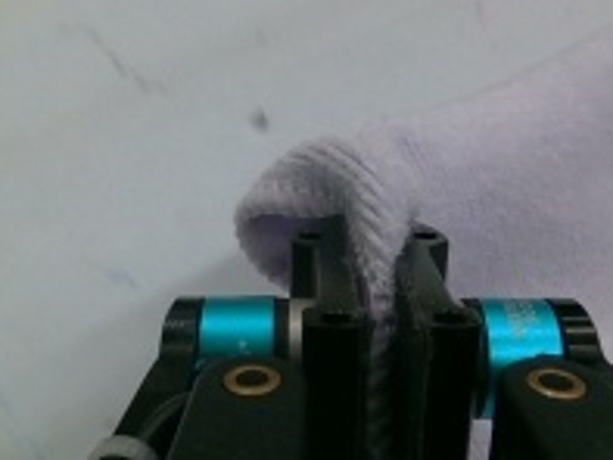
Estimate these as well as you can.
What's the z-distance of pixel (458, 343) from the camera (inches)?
3.1 in from the camera.
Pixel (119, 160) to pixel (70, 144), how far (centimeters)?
Looks like 1.5 cm.
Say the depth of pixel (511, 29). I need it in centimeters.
The camera is 21.3 cm from pixel (511, 29).
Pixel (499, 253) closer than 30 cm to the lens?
yes
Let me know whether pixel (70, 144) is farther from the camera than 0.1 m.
yes
